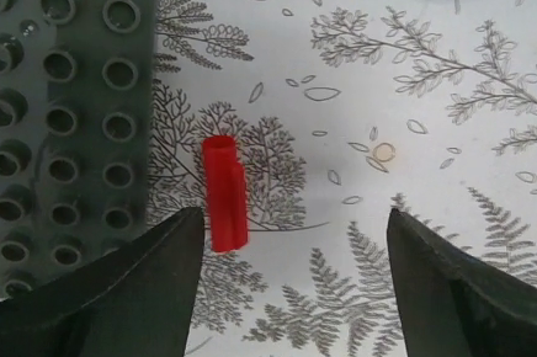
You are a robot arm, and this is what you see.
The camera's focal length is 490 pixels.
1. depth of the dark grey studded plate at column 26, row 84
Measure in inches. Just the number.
5.4
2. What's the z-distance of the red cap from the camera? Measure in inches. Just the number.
6.3
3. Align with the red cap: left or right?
left
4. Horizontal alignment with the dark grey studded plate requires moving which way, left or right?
left
